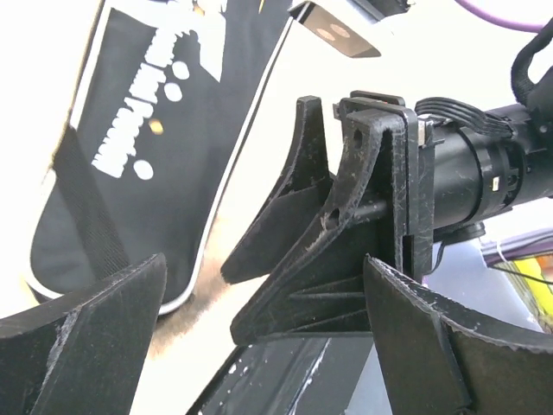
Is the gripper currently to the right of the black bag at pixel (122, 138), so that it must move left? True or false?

true

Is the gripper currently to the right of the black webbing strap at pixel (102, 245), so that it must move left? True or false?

true

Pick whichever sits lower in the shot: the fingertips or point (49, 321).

point (49, 321)

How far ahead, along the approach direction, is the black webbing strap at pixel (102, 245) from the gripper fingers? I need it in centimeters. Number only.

3.4

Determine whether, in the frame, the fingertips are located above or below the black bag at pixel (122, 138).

below

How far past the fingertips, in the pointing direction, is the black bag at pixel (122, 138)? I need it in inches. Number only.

4.3

